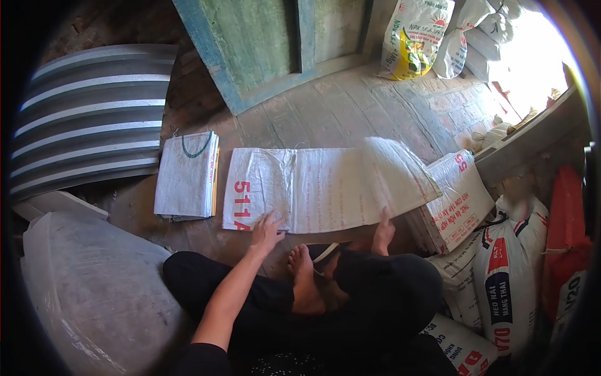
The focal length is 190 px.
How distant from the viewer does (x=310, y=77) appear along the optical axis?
77.2 centimetres

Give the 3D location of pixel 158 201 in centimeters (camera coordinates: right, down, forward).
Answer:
(-56.7, 4.0, 59.1)

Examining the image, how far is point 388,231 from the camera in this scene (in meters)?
0.508

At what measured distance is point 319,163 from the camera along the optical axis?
723 millimetres

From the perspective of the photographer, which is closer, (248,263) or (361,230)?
(248,263)

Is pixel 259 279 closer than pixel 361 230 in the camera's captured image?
Yes

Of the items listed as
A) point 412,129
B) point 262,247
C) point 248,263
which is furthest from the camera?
point 412,129

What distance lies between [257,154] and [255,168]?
0.060 meters

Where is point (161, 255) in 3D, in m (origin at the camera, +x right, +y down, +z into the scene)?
(-0.499, 0.221, 0.508)

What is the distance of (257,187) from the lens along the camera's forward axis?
0.689 meters

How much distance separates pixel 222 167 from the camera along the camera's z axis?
0.724 meters

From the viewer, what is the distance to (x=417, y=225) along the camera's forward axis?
567 millimetres

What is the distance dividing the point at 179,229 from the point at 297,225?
498 mm

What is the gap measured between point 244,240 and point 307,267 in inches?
10.04

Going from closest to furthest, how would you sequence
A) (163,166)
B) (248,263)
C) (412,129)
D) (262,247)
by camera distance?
(248,263)
(262,247)
(163,166)
(412,129)

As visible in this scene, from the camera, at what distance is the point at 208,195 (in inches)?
25.53

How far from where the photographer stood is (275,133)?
754mm

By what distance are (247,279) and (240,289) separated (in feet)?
0.133

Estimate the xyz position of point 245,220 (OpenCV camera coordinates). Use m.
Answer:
(-0.210, 0.101, 0.665)

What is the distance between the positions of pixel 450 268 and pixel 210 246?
83.4cm

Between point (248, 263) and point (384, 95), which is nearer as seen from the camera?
point (248, 263)

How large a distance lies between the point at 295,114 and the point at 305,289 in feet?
2.207

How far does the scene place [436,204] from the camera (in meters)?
0.505
